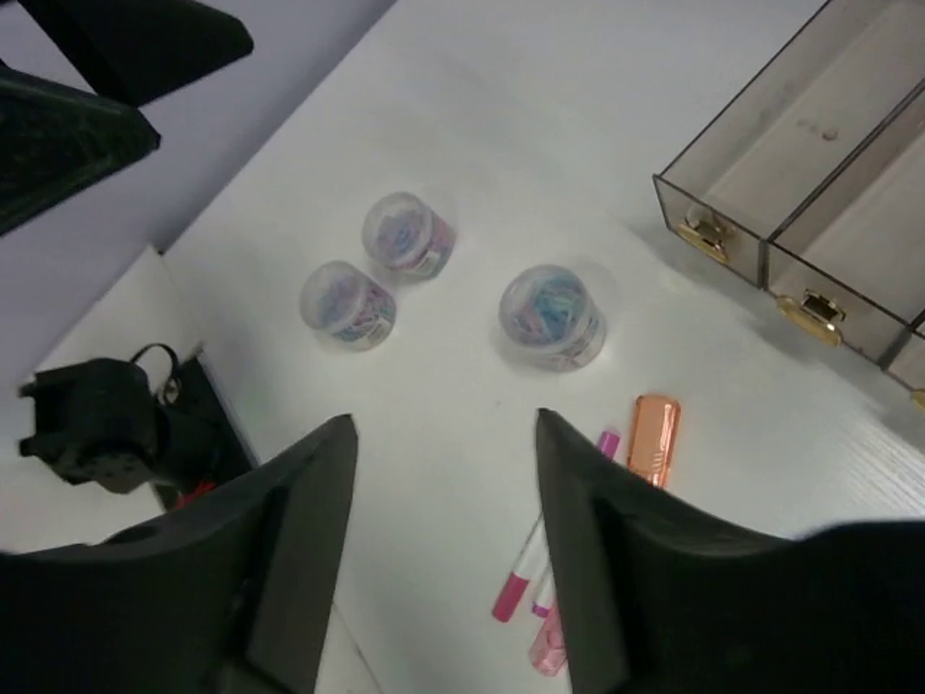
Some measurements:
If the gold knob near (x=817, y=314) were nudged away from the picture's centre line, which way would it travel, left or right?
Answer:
right
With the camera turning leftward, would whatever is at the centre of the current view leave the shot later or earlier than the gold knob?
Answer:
later
